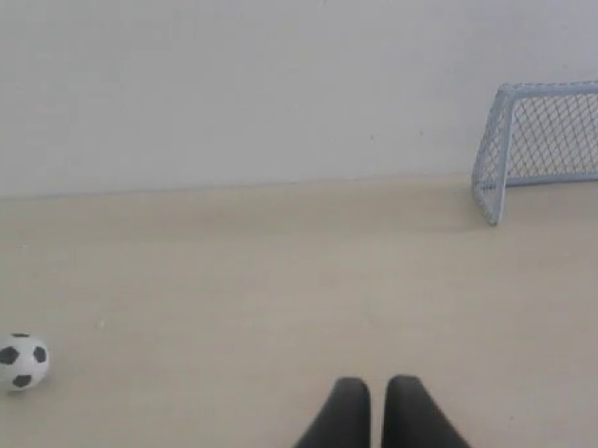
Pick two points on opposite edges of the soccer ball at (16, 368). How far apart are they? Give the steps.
Actual size ≈ 3.7 cm
Edge pixels: (16, 333), (16, 391)
Size in pixels = 391 − 333 = 58 px
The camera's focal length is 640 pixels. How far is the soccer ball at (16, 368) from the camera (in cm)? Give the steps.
Distance from the camera = focal length × actual size ÷ size in pixels = 640 × 3.7 ÷ 58 = 40.8 cm
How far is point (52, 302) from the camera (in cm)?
50.3
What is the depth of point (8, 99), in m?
0.603
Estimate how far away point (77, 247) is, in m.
0.578
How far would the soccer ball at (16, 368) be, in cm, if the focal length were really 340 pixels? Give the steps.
Distance from the camera = focal length × actual size ÷ size in pixels = 340 × 3.7 ÷ 58 = 21.7 cm
